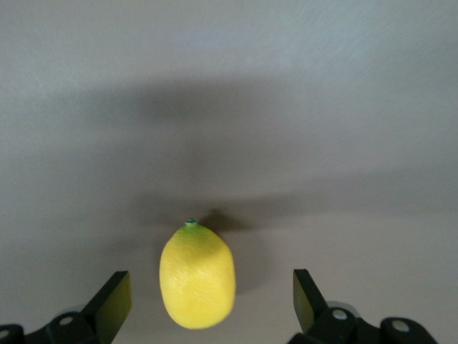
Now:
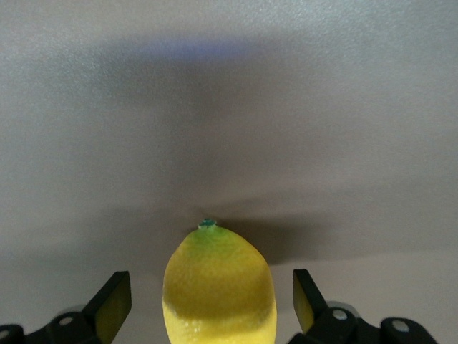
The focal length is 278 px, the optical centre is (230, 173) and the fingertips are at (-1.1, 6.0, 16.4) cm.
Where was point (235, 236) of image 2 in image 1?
[211, 231]
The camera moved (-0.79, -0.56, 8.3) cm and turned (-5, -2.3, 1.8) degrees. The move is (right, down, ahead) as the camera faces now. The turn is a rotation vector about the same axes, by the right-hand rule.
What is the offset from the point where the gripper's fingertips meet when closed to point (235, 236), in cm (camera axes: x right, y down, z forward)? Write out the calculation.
In image 1: (211, 231)
Lens distortion: small
With the camera's turn undone = (211, 231) rotated by (5, 2.3, -1.8) degrees = (224, 206)
Disparity in y = 206 - 236 = -30 px
Pixels from centre = 206 - 173 = 33 px
Depth = (focal length * move down - pixels from centre * move ahead) / disparity = (278 * (-0.56) - 33 * 8.3) / (-30) = (-155.68 - 273.9) / (-30) = -429.58 / (-30) = 14.3 cm
Right of the camera = (x - centre x) * depth / focal length = (235 - 230) * 14.3 / 278 = 0.3 cm
Down from the camera = (y - centre y) * depth / focal length = (236 - 173) * 14.3 / 278 = 3.2 cm
From the fingertips = (right, down, depth) - fingertips = (0.3, 3.2, 14.3) - (-1.1, 6.0, 16.4) = (1.4, -2.8, -2.1) cm
Between the fingers? no
